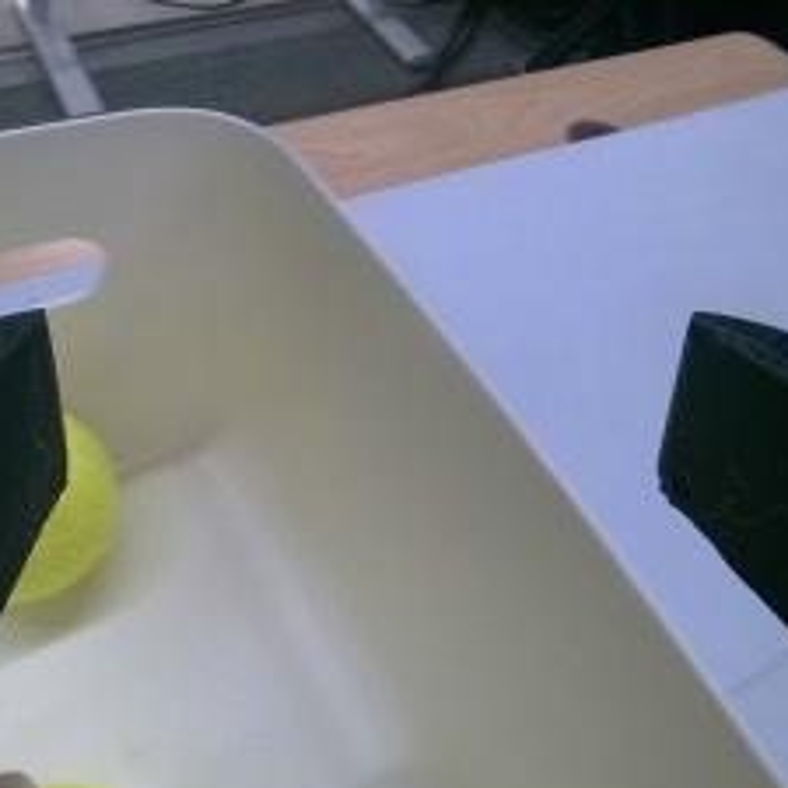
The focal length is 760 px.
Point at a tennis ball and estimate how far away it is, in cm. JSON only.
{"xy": [82, 527], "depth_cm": 24.2}
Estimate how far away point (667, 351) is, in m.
0.39
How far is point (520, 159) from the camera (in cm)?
47.0
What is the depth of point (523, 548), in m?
0.17
